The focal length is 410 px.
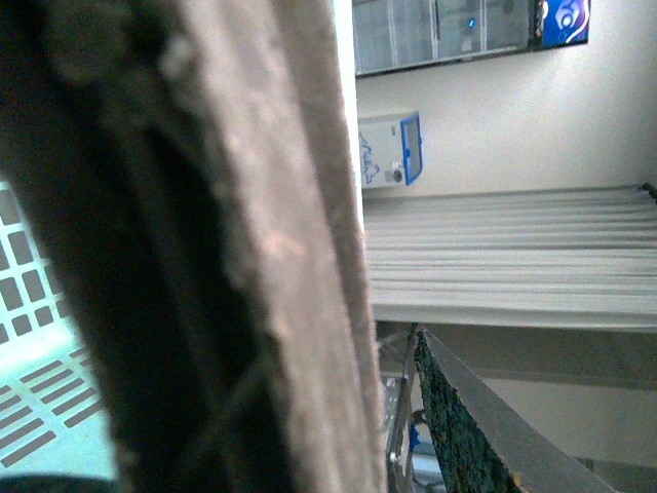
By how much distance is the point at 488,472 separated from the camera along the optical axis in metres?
0.063

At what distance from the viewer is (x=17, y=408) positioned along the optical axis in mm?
249

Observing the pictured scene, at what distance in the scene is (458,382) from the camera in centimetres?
7.7

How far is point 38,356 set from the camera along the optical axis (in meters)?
0.275

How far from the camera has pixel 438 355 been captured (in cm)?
8.9

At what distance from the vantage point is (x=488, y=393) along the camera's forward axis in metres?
0.074

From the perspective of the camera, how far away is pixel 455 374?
0.080 metres
